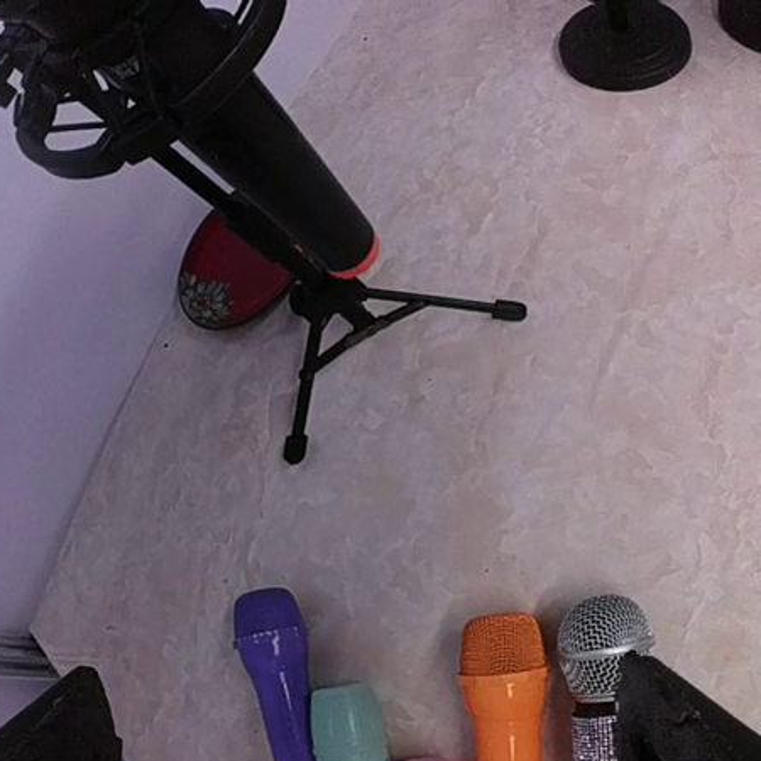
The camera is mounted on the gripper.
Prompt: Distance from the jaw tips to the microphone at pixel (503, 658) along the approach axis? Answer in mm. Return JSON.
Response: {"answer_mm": 128}

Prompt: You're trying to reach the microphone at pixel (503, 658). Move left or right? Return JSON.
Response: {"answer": "right"}

